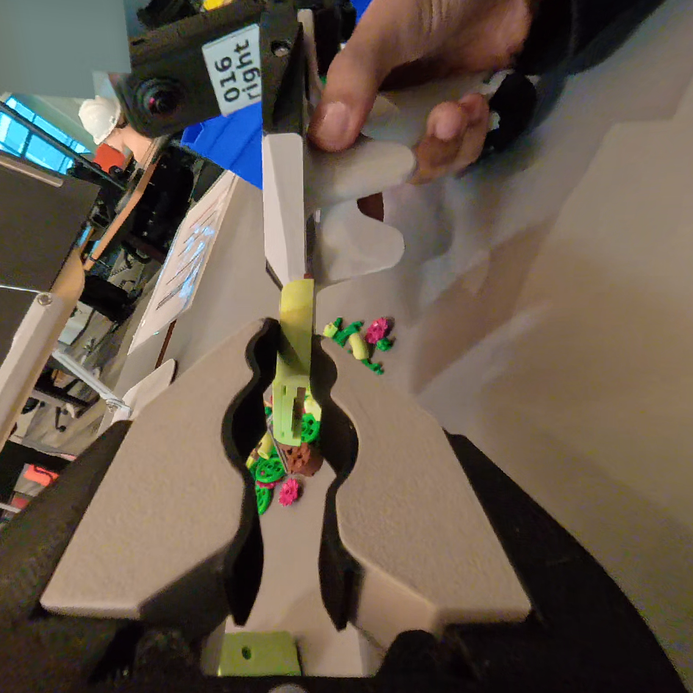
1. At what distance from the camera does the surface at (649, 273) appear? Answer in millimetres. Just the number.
175
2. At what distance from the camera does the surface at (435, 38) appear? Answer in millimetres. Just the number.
215
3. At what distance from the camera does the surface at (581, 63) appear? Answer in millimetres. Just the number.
259
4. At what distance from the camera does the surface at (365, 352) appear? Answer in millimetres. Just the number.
260
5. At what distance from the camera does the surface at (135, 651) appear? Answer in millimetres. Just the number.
56
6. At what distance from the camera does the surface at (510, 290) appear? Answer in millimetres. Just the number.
216
